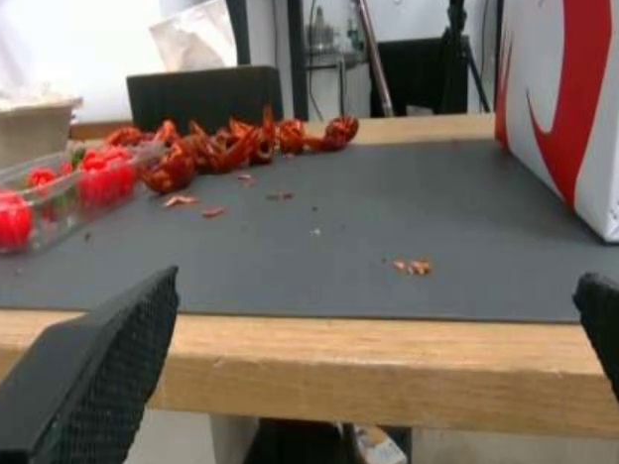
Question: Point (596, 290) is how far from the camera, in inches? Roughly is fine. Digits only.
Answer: 4

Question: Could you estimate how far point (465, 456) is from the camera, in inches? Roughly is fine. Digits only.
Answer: 51

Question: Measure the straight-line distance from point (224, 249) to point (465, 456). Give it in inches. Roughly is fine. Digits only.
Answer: 47

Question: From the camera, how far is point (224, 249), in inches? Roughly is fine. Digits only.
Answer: 12

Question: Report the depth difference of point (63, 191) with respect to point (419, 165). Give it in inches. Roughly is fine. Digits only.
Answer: -5

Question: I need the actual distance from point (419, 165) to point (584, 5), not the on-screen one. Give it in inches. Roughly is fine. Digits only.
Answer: 8

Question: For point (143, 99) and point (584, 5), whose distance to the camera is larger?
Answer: point (143, 99)

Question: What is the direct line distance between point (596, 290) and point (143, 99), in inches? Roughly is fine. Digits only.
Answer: 31

